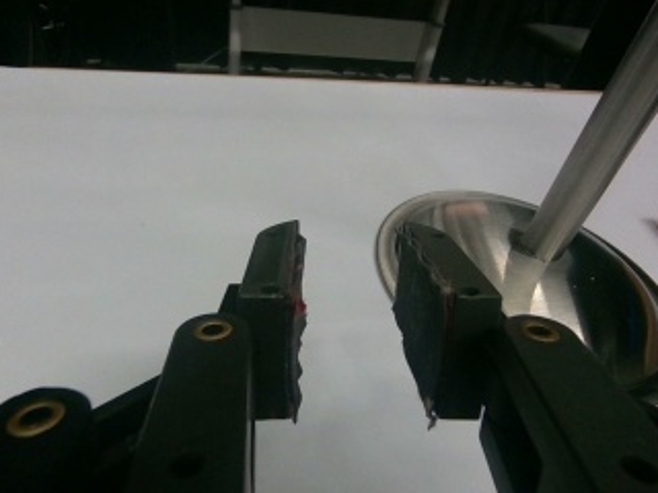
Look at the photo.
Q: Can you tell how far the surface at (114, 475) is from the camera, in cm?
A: Roughly 6 cm from the viewpoint.
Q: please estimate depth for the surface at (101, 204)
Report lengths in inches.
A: 9 in from the camera.
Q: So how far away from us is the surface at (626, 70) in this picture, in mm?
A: That's 166 mm.
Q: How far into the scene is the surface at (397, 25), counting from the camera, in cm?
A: Roughly 159 cm from the viewpoint.
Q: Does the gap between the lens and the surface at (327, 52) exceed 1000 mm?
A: yep
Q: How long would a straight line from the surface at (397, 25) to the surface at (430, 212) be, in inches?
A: The distance is about 61 in.
